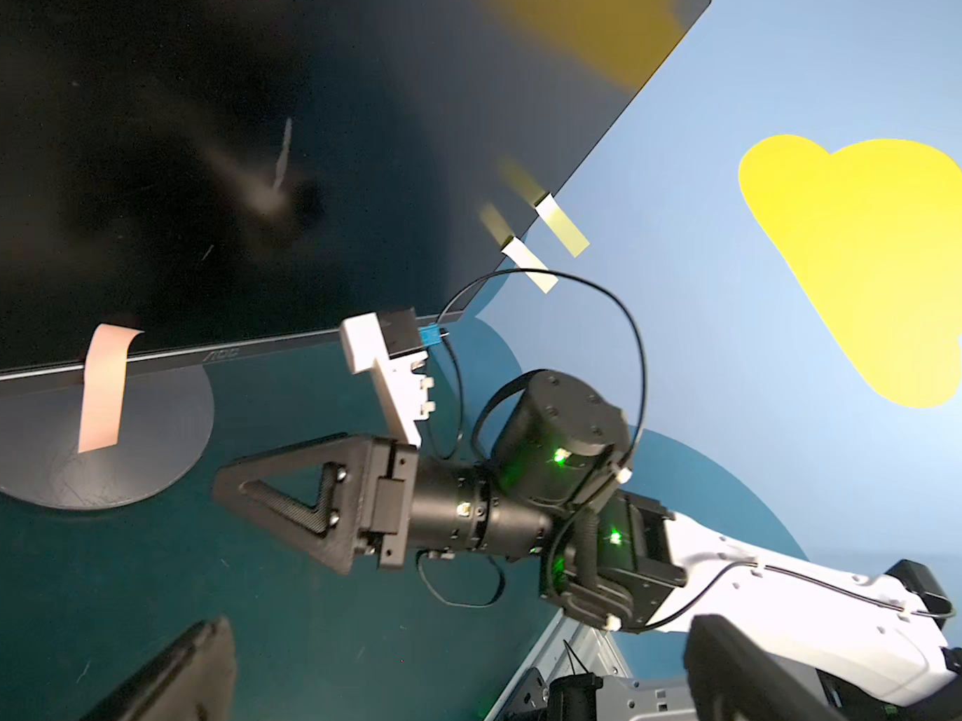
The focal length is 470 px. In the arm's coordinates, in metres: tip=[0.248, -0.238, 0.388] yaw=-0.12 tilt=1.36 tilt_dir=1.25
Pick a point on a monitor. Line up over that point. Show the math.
Monitor: at (16, 118)
Spot straight below the gripper: below the image
Offset right in the image ≈ -0.135 m
Offset up in the image ≈ 0.117 m
Image right, in the arm's axes = (cos(yaw), sin(yaw)) = (cos(-0.12), sin(-0.12)) = (0.993, -0.120)
Image up, in the arm's axes = (-sin(yaw), cos(yaw)) = (0.120, 0.993)
Move = offset right * image right + offset up * image up = -0.135 * (0.993, -0.120) + 0.117 * (0.120, 0.993) = (-0.120, 0.132) m
Goal = tip + move = (0.248, -0.238) + (-0.120, 0.132) = (0.128, -0.106) m
Length of the move = sqrt((-0.120)^2 + 0.132^2) = 0.178 m
Lined up already (within 0.02 m)? 0.178 >= 0.02, so no
